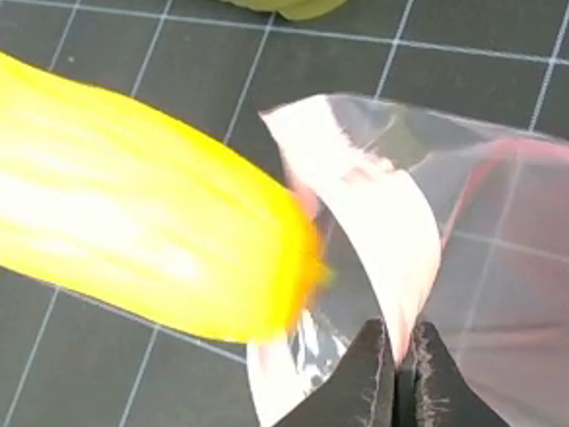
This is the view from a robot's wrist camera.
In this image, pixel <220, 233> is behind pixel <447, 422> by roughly 8 cm.
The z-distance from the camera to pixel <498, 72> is 43 cm.
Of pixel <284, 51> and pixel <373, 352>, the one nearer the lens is pixel <373, 352>.
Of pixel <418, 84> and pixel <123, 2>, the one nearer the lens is pixel <418, 84>.
